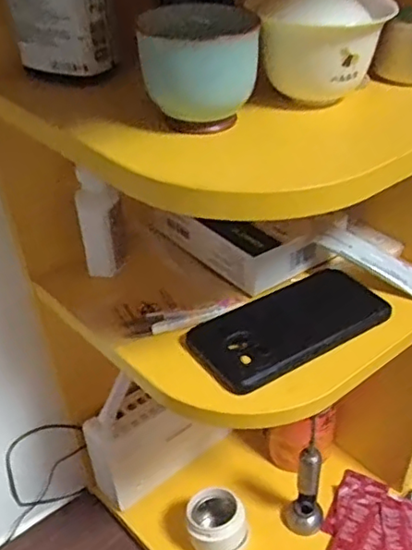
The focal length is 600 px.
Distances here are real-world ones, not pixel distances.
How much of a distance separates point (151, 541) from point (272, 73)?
51.5 cm

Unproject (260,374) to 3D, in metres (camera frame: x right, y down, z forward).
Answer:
(0.040, 0.075, 0.439)

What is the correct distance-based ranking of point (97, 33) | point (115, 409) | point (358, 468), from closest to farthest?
point (97, 33)
point (115, 409)
point (358, 468)

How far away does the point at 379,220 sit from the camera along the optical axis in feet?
1.912

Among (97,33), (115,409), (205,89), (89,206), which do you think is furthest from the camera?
(115,409)

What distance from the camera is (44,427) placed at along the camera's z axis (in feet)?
2.184

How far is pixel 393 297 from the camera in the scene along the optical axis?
1.702 ft

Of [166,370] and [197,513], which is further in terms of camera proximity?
[197,513]

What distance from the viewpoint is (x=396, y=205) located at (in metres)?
0.558

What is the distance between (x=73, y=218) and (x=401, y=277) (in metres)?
0.286

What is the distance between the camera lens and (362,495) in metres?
0.703

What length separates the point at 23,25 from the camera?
0.440m

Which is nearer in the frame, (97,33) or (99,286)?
(97,33)

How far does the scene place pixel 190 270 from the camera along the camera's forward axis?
54.1cm

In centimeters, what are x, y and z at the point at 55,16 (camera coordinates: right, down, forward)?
(-9.6, -16.4, 42.6)

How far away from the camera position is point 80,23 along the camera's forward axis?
1.386 feet

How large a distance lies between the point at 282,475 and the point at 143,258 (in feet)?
1.206

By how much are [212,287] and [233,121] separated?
17.6 centimetres

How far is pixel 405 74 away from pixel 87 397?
44.5 cm

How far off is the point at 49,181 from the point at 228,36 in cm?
21.0

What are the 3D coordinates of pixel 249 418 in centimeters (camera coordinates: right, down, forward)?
(3.1, 10.3, 41.7)

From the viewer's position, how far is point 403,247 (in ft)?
1.851

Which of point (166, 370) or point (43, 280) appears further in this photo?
point (43, 280)
